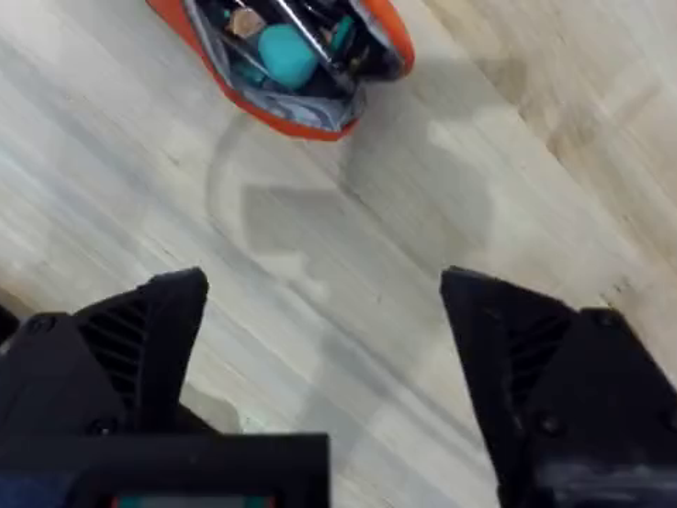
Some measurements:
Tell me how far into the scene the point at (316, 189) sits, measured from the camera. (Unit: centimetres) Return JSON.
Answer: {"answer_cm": 40.8}
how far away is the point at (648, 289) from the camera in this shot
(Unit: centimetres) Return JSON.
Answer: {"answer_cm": 45.2}
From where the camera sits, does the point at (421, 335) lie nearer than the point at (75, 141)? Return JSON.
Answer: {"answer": false}
